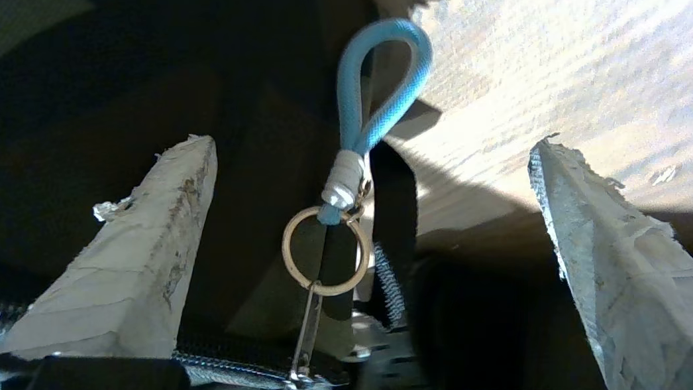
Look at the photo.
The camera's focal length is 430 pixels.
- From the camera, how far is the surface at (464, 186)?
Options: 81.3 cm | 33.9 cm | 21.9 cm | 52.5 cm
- 33.9 cm
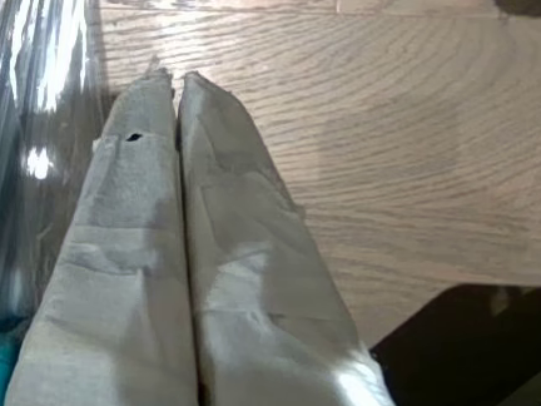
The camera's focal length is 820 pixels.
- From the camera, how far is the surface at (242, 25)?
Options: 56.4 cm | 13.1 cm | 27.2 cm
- 56.4 cm
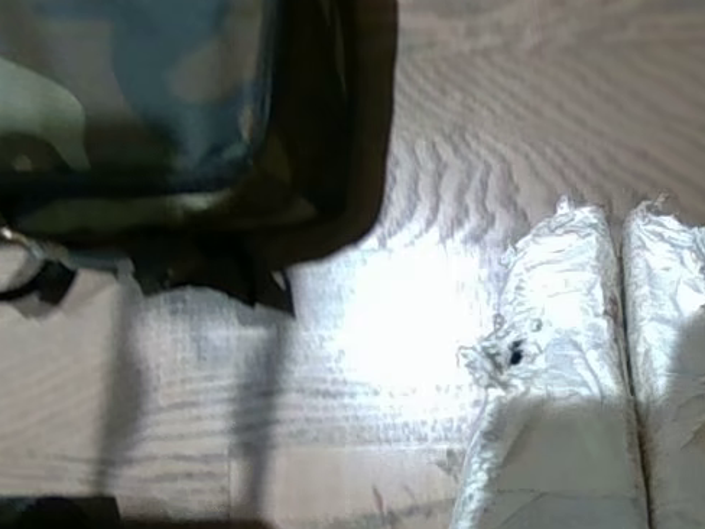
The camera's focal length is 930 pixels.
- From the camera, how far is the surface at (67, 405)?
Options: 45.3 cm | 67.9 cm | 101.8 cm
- 67.9 cm
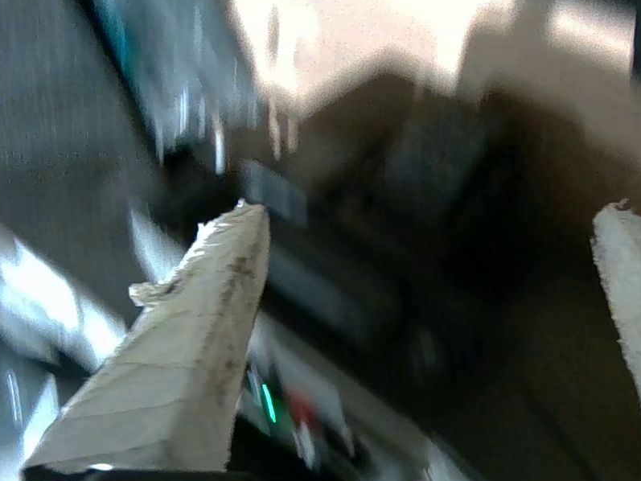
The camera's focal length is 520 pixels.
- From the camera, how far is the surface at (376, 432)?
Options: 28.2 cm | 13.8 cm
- 28.2 cm
